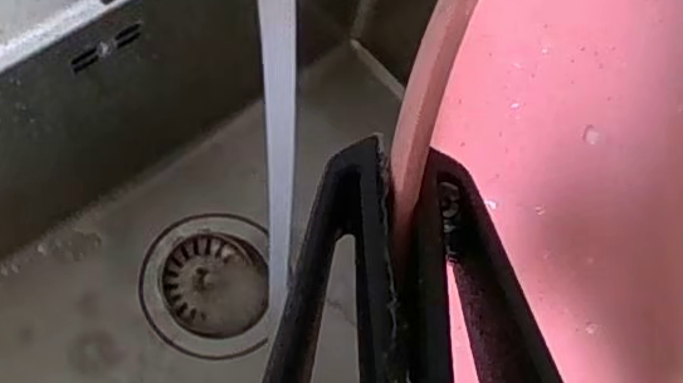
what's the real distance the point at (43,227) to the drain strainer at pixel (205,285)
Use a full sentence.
The actual distance between the point at (43,227) and the drain strainer at pixel (205,285) is close to 5.1 in.
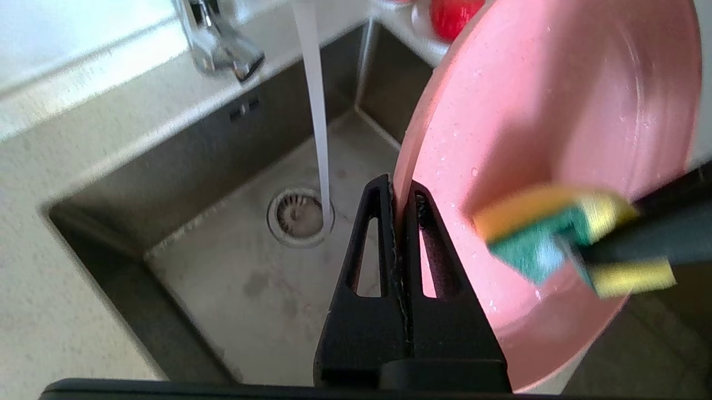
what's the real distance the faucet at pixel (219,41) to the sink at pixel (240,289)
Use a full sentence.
The actual distance between the faucet at pixel (219,41) and the sink at pixel (240,289) is close to 14.6 in.
